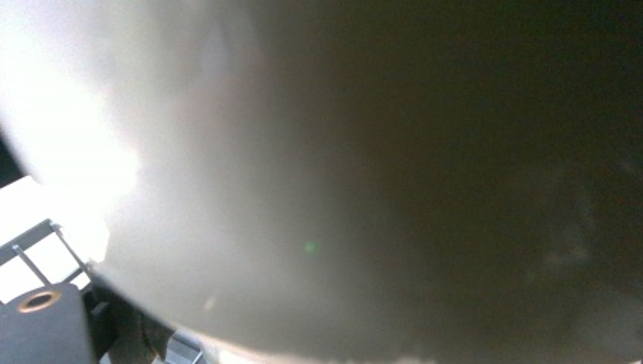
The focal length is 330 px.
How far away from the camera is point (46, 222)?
0.183 m

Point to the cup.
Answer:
(379, 188)

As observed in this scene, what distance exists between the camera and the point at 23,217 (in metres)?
0.348
